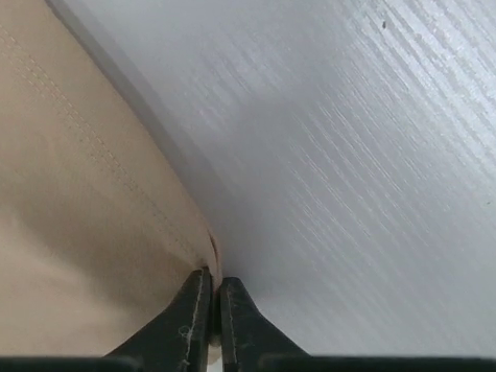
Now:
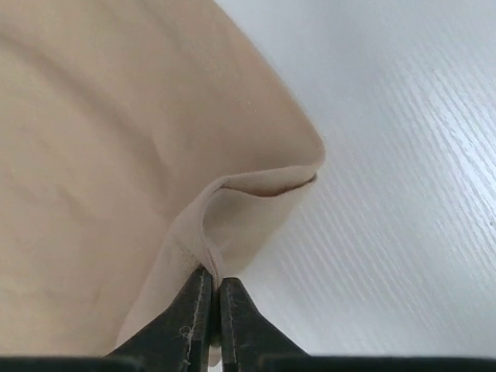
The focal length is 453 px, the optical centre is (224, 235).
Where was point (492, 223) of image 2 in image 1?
[382, 14]
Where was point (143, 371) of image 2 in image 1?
on the gripper
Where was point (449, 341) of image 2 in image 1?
[346, 243]
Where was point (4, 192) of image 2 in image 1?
out of view
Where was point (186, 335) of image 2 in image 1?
on the gripper
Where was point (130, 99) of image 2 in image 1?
out of view
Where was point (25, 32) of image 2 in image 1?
out of view
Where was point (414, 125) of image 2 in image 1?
out of view
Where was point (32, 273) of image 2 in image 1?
out of view
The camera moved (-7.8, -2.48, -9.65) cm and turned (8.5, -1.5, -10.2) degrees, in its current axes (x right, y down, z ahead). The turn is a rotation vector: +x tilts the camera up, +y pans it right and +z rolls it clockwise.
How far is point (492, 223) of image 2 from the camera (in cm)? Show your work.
Match in image 1: (382, 14)
Lens distortion: small
Corrected for the turn = (382, 14) rotated by (-8.5, 1.5, 10.2) degrees = (416, 120)
Shift in y = 120 − 223 = -103 px
Pixels from centre = 120 − 235 = -115 px
Depth = (focal length × move down − pixels from centre × move ahead) / shift = (453 × (-2.48) − (-115) × (-9.65)) / (-103) = (-1123.44 − 1109.75) / (-103) = -2233.19 / (-103) = 21.7 cm
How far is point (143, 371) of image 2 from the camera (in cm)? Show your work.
Match in image 1: it moves with the camera, so can't triangulate
Estimated depth ≈ 4.0 cm
